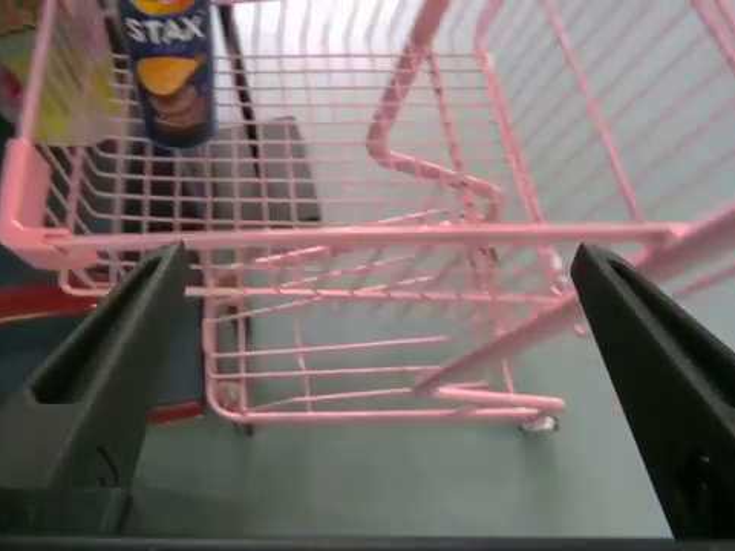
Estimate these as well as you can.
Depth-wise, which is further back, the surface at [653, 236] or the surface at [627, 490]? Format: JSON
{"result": "surface at [627, 490]"}
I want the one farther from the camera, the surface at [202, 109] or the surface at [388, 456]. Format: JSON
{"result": "surface at [388, 456]"}
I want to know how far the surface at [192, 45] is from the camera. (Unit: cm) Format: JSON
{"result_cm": 36.3}
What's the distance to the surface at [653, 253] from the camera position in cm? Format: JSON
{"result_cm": 28.5}
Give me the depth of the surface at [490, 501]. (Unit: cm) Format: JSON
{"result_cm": 93.4}
